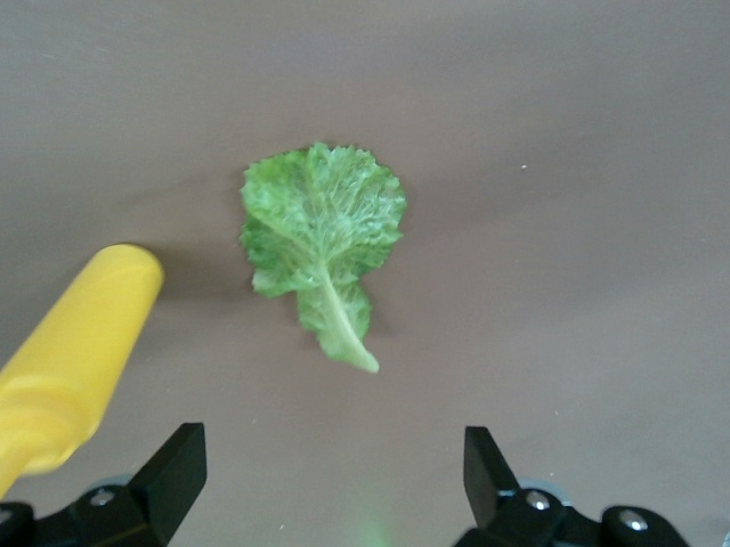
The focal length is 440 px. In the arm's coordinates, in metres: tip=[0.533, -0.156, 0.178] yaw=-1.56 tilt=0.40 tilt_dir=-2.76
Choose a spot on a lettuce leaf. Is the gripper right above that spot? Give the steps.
Lettuce leaf: pixel (325, 207)
Going straight down, the gripper lands at: (313, 254)
Error right in the picture ≈ 0.010 m
Error up in the picture ≈ 0.031 m
Picture right, in the arm's axes = (cos(yaw), sin(yaw)) = (cos(-1.56), sin(-1.56)) = (0.011, -1.000)
Picture up, in the arm's axes = (-sin(yaw), cos(yaw)) = (1.000, 0.011)
Move = error right × picture right + error up × picture up = 0.010 × (0.011, -1.000) + 0.031 × (1.000, 0.011) = (0.031, -0.010) m
Goal = tip + move = (0.533, -0.156) + (0.031, -0.010) = (0.564, -0.166) m
Distance to move = √(0.031² + (-0.010)²) = 0.033 m
Lined up (within 0.02 m)? 0.033 ≥ 0.02, so no
